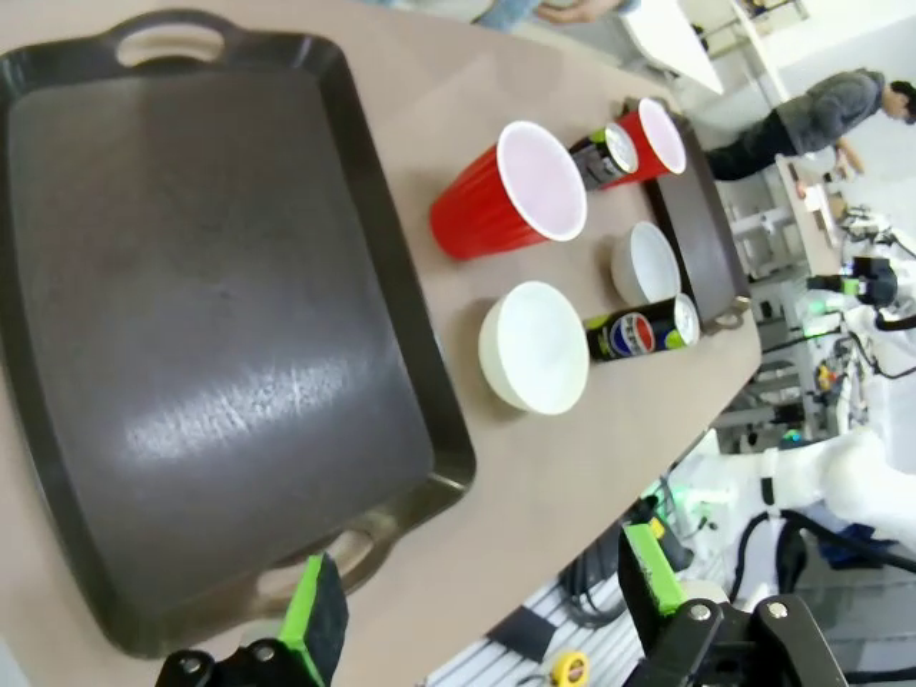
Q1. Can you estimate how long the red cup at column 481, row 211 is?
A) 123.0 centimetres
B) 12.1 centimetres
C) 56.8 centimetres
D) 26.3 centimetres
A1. B) 12.1 centimetres

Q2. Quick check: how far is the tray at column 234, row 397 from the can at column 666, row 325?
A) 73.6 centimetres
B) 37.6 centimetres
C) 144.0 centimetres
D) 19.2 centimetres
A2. B) 37.6 centimetres

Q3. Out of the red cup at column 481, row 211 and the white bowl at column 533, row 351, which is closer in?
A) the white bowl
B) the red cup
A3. B) the red cup

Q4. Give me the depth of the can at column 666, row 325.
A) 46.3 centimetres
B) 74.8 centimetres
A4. A) 46.3 centimetres

